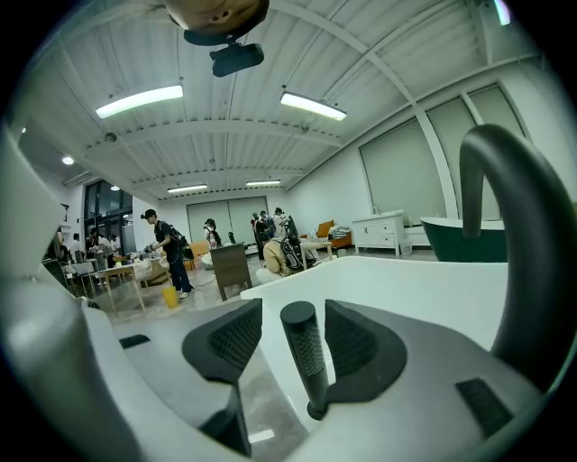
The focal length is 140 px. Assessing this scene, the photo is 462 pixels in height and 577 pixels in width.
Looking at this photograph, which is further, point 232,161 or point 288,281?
point 232,161

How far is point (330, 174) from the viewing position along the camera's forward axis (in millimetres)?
3918

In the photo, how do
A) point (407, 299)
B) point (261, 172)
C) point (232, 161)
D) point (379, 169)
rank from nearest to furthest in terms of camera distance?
1. point (407, 299)
2. point (379, 169)
3. point (232, 161)
4. point (261, 172)

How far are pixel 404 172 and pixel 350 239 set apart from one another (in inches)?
82.29

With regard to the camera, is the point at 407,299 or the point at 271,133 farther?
the point at 271,133

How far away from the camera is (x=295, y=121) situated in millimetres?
2285

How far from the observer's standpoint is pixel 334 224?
4168 millimetres

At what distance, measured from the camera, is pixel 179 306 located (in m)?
1.552

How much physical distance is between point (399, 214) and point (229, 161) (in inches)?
166.64

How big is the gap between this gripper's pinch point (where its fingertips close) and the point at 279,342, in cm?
27.2

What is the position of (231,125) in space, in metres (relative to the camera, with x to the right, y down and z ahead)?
(-1.040, -1.866, 1.920)

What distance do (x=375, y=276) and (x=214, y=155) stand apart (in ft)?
12.620

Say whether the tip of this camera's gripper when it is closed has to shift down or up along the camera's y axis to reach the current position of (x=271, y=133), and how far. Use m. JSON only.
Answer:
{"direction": "up", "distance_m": 1.963}

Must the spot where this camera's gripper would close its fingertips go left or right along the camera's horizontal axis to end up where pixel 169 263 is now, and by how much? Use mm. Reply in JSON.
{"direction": "left", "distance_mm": 2114}

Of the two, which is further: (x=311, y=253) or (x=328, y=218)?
(x=328, y=218)

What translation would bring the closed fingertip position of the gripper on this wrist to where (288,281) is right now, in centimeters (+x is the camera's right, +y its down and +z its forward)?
(-0.6, 20.2, 56.7)

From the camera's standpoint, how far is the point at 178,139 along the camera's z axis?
1.898m

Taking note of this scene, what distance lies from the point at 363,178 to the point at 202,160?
4.085 m

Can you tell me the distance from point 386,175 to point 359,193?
817 mm

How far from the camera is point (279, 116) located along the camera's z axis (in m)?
2.103

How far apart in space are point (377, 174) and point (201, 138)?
3.903 m

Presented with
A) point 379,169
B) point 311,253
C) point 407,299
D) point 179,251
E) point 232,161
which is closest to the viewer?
point 407,299

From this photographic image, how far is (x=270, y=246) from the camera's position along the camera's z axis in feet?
4.970

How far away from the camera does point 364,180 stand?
9.892 ft

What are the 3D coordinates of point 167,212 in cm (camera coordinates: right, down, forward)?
(-455.9, -73.1, 399.8)

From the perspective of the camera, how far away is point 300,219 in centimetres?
570.1

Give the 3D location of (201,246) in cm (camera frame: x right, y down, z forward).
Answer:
(-340.8, 55.6, 466.0)
